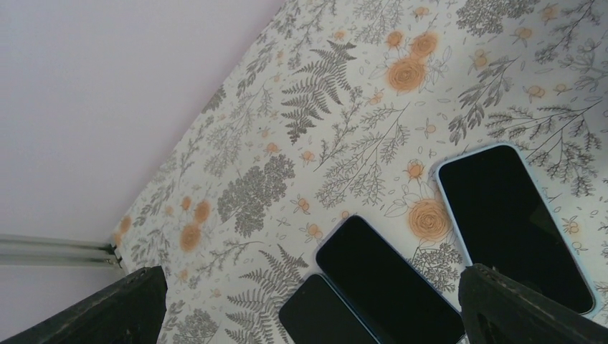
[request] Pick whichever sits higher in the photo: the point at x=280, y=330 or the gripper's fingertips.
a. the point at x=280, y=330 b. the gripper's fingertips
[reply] b
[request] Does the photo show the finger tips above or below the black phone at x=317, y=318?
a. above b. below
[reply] a
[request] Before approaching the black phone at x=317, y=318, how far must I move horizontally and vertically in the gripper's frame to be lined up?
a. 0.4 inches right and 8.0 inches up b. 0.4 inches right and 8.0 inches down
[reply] b
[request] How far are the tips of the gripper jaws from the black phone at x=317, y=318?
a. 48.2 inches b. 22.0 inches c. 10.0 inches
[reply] c
